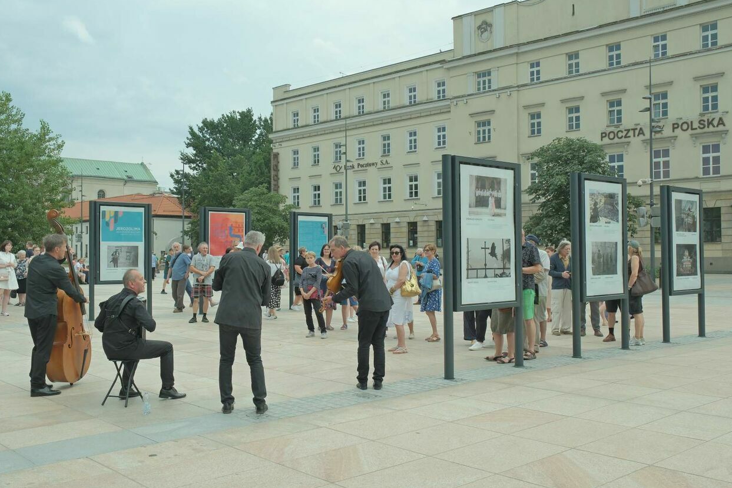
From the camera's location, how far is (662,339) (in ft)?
42.8

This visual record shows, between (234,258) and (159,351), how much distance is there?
4.53ft

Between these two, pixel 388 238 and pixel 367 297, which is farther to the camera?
pixel 388 238

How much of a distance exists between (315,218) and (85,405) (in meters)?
13.3

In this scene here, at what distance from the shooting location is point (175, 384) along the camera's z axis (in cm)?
869

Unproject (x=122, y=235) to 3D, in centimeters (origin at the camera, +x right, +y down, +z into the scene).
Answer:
(-514, -19, 1481)

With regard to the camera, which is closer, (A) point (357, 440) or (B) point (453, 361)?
(A) point (357, 440)

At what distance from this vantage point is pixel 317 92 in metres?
67.1

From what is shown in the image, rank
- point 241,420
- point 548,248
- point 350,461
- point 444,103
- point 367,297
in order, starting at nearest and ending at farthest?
point 350,461 → point 241,420 → point 367,297 → point 548,248 → point 444,103

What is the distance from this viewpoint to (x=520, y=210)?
10.0m

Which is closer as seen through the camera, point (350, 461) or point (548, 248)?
point (350, 461)

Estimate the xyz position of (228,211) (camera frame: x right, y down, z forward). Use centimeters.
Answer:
(-374, -88, 1905)

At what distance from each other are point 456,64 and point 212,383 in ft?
162

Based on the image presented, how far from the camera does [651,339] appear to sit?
13367 millimetres

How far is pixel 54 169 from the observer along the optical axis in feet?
136

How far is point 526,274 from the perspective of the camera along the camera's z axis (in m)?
10.3

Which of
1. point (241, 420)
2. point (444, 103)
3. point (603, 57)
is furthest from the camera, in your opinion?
point (444, 103)

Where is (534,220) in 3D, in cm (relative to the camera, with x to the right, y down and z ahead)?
(1045, -146, 4349)

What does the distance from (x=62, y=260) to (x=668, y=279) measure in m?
10.2

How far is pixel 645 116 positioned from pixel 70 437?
4555cm

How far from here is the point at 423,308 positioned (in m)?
13.3

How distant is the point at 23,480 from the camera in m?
4.96

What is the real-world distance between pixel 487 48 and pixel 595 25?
8.36 m
